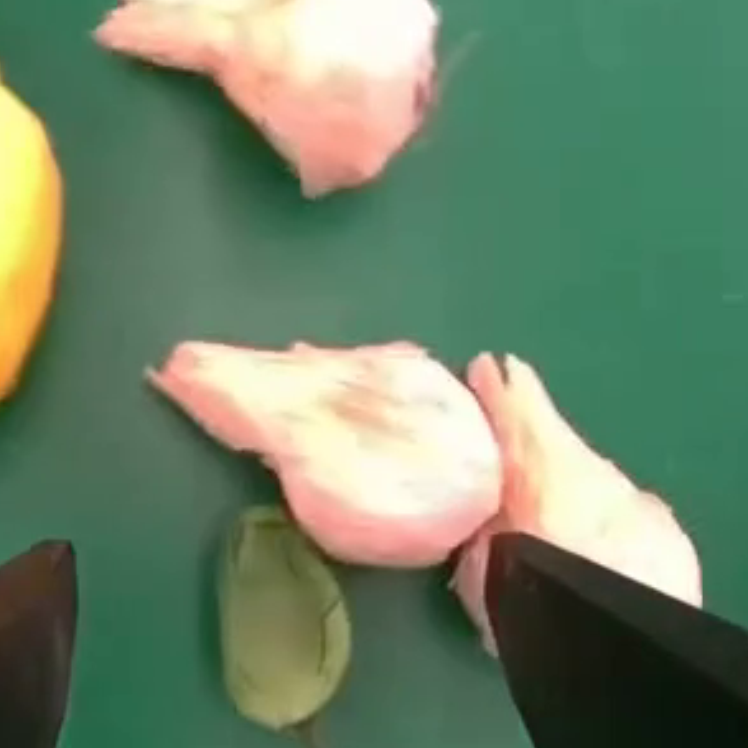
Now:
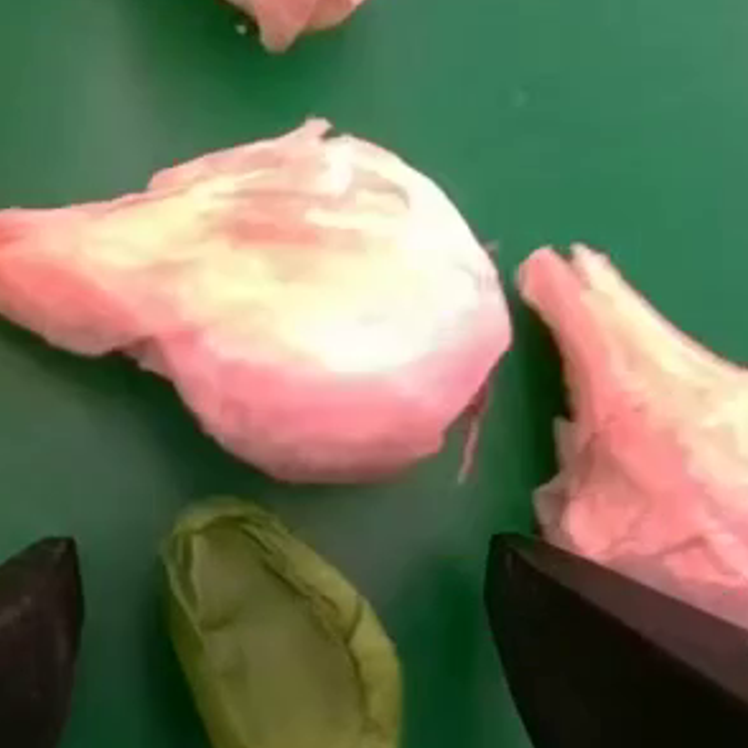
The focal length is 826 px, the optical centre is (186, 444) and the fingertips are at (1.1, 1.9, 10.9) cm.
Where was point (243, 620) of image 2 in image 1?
[262, 588]
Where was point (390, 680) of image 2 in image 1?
[342, 647]
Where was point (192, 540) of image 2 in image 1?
[246, 528]
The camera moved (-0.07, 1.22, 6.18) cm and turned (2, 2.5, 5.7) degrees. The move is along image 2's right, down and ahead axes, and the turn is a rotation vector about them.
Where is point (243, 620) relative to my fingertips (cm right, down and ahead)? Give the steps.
Same point in image 1: (262, 588)
Lens distortion: small
Without the rotation = (262, 588) rotated by (-2, -2.5, -5.7) degrees = (242, 611)
Parallax in y = 611 - 620 = -9 px, too small to triangulate
Estimated depth ≈ 11.1 cm
Right of the camera = (x - centre x) · depth / focal length = (243 - 186) · 11.1 / 826 = 0.8 cm
Down from the camera = (y - centre y) · depth / focal length = (620 - 444) · 11.1 / 826 = 2.4 cm
From the fingertips = (right, down, depth) - fingertips = (0.8, 2.4, 11.1) - (1.1, 1.9, 10.9) = (-0.3, 0.5, 0.2) cm
Between the fingers? yes
